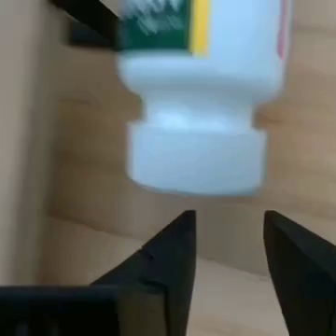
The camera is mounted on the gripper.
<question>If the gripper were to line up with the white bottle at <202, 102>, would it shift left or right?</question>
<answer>Easy: left.</answer>
